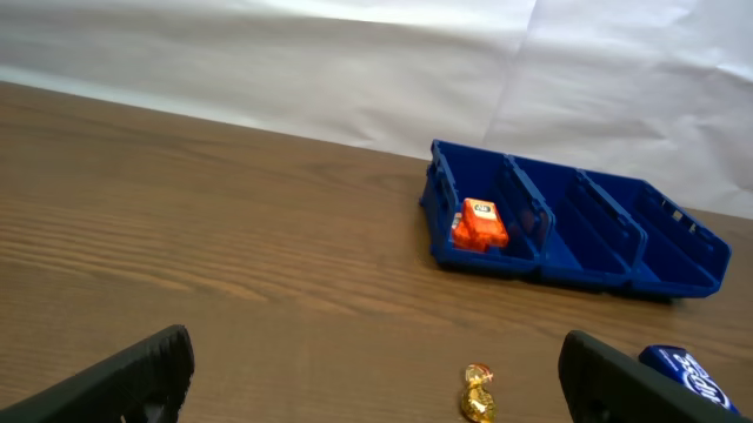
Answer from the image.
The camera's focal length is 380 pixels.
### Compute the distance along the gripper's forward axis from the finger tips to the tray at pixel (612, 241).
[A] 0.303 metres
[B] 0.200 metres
A

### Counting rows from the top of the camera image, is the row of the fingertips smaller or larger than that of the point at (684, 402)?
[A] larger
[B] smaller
B

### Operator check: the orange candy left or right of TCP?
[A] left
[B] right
B

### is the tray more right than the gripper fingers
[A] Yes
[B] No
A

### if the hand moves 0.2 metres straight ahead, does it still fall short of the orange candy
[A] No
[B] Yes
B

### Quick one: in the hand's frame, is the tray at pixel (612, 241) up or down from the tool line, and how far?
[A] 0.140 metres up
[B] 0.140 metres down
B

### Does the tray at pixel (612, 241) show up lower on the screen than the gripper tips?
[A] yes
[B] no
B

